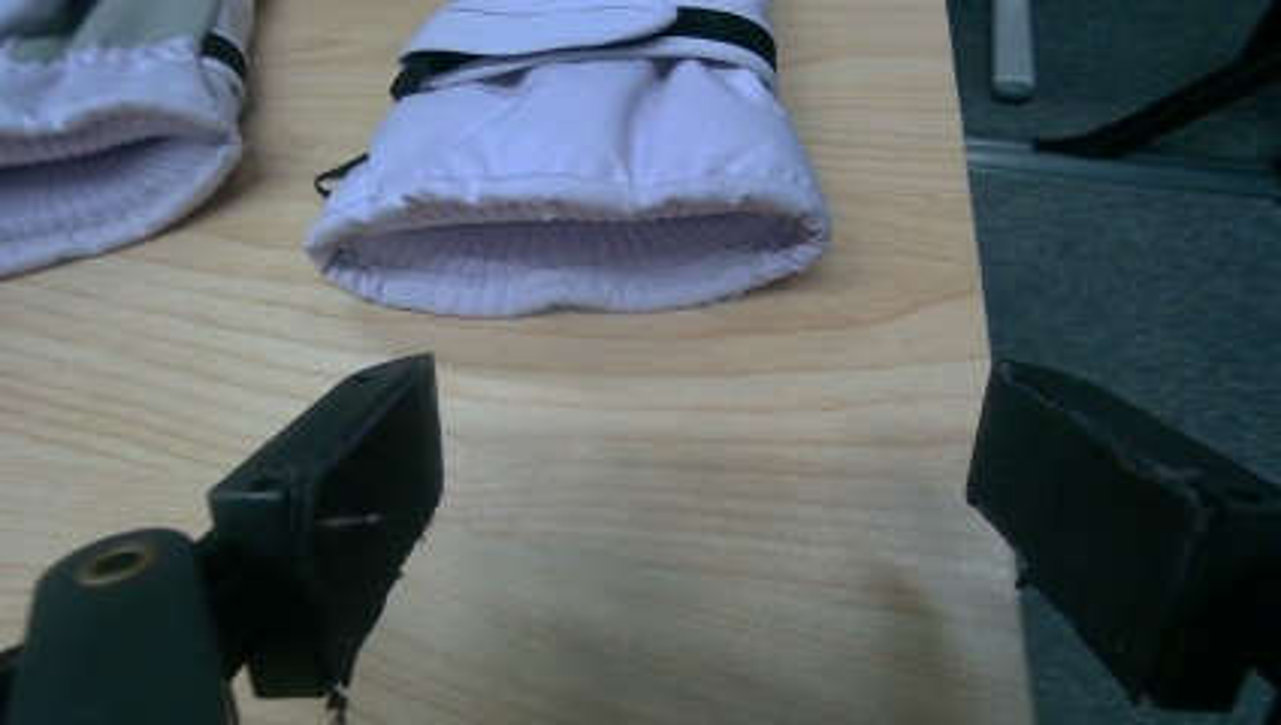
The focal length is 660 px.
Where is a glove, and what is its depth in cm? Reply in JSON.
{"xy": [584, 173], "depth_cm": 13.0}
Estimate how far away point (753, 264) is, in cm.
14.9
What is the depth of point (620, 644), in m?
0.109
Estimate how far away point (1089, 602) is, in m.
0.072
